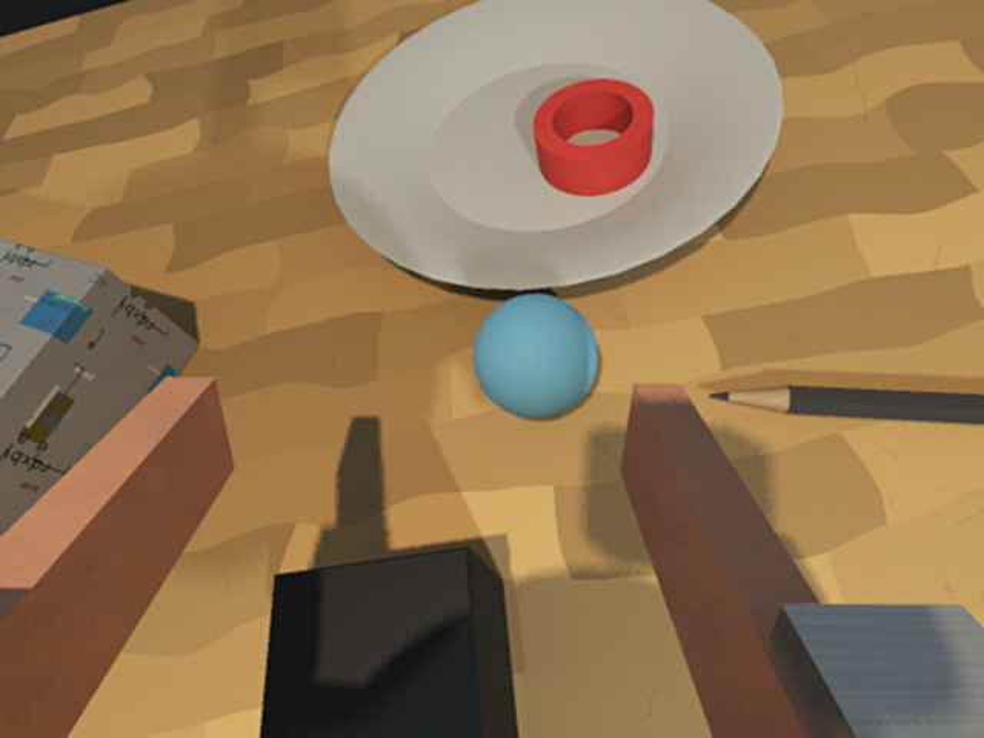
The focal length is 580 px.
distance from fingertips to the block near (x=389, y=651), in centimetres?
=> Around 5.0 centimeters
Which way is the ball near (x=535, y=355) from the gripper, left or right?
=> Right
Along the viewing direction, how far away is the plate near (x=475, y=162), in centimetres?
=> Around 25.8 centimeters
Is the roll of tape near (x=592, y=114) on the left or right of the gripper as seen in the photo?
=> Right
